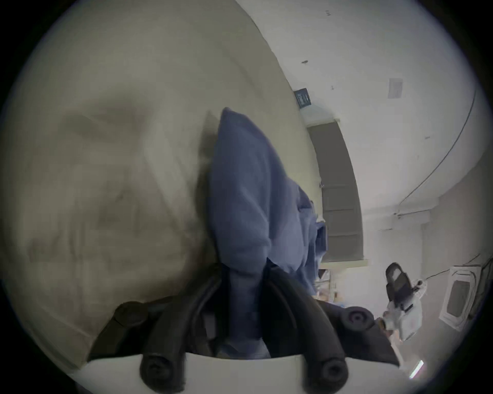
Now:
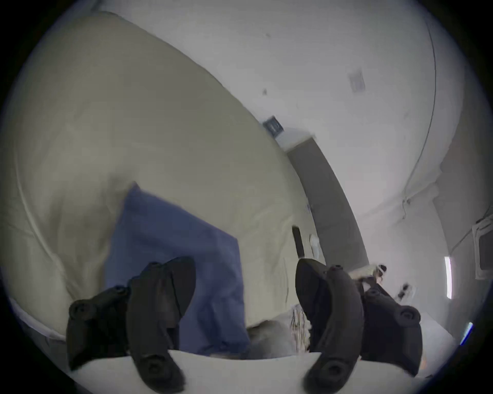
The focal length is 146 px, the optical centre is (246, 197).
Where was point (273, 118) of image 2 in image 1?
[304, 90]
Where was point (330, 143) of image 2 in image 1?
[350, 134]
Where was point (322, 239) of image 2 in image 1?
[325, 222]
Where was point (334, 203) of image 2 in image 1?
[345, 191]
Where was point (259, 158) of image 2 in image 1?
[293, 120]
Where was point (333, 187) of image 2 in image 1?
[347, 175]
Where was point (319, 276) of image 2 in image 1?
on the gripper
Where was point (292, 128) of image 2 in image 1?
[319, 106]
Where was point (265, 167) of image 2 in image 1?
[296, 132]
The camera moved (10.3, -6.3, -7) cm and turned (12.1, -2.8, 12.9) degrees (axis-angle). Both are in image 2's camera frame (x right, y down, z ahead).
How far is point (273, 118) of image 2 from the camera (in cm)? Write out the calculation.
Match in image 1: (304, 90)
Lens distortion: too large to triangulate
Depth by eye ≈ 111.0 cm
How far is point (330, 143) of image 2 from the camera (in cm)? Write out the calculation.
Match in image 1: (350, 134)
Lens distortion: too large to triangulate
Depth by eye ≈ 138.7 cm
